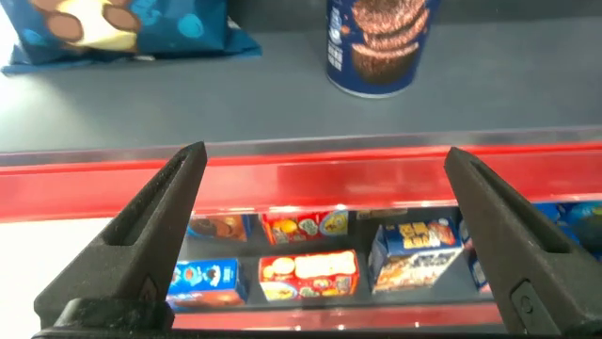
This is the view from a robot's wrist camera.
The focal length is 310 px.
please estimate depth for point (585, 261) approx. 0.074 meters
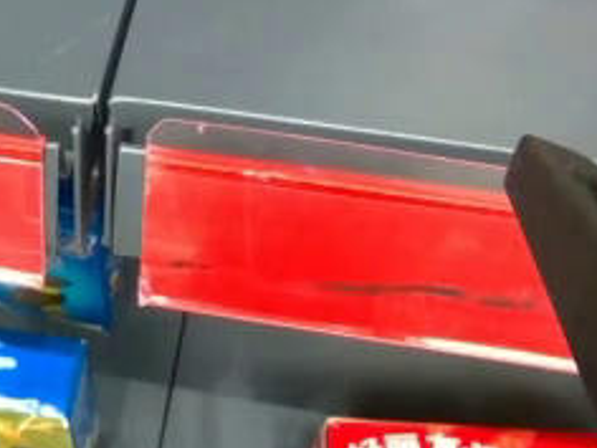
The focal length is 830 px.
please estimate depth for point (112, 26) approx. 0.197 meters
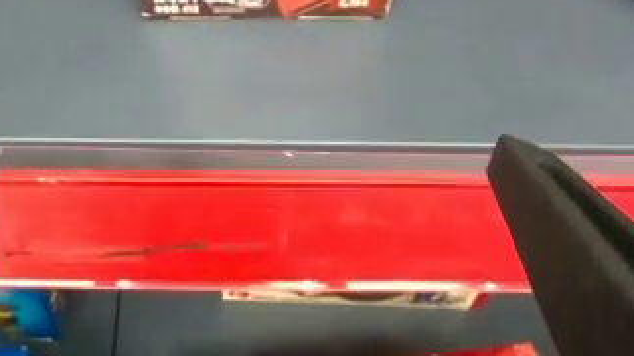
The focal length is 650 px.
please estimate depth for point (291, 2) approx. 0.235 meters
